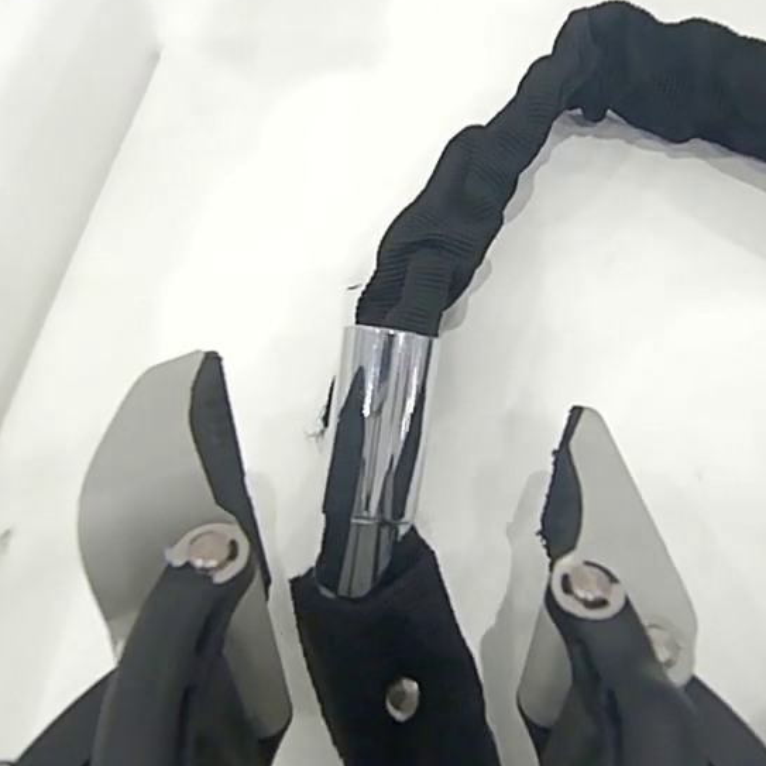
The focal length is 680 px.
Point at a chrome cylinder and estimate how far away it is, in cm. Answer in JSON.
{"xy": [378, 395], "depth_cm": 12.3}
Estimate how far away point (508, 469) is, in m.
0.158
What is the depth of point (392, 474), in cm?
12.3
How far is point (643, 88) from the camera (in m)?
0.184
